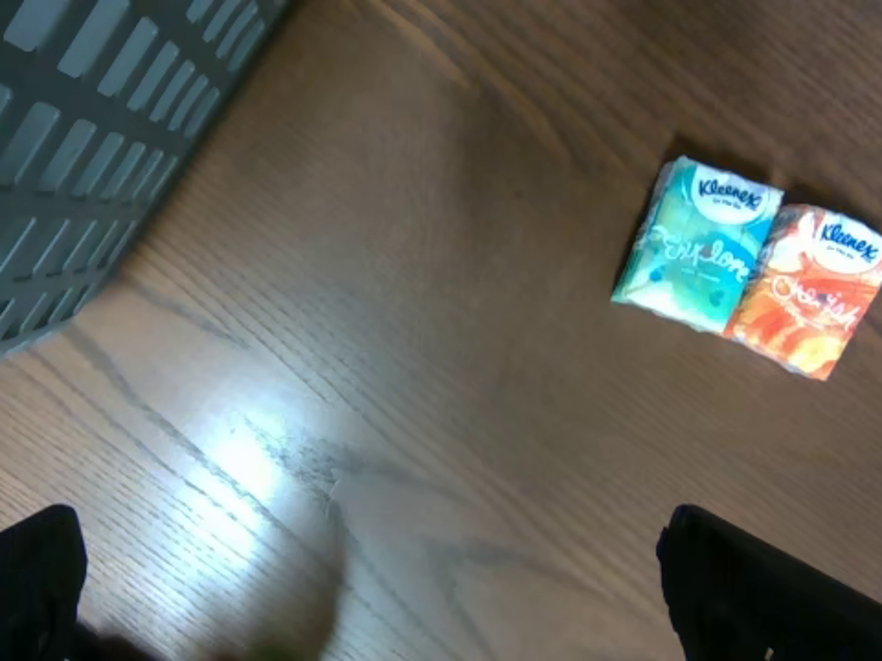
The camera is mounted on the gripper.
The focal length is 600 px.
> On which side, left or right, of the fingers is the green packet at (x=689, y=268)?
Right.
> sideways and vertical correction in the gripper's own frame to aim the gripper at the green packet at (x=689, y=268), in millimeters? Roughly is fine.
155 mm right, 26 mm down.
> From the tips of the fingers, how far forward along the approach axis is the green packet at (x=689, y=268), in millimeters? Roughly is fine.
198 mm.
